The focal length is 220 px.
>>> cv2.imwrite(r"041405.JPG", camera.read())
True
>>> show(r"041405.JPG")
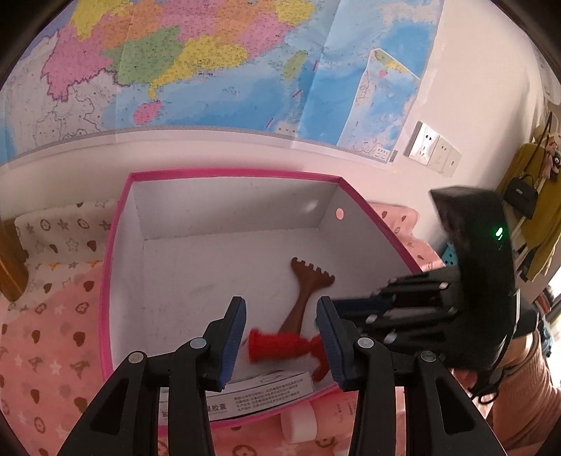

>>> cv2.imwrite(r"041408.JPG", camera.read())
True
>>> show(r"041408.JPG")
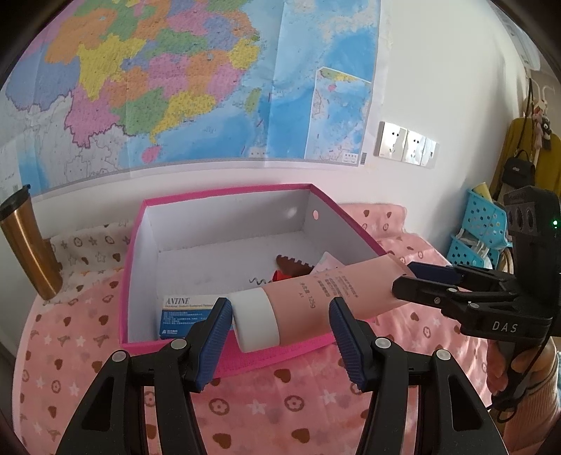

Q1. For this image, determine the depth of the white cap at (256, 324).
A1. about 11.6 cm

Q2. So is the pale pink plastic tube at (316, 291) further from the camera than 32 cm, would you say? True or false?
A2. false

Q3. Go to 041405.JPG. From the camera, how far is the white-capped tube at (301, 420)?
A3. about 13.9 cm

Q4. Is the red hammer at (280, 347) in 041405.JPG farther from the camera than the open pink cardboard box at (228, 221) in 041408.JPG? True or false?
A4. false

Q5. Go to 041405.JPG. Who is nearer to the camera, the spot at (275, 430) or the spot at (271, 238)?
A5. the spot at (275, 430)

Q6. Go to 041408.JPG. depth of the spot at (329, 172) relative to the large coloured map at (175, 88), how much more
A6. about 18.0 cm

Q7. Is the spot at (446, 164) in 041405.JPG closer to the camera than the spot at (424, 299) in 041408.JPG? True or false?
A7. false

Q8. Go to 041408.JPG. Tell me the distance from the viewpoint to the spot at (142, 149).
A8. about 27.5 cm

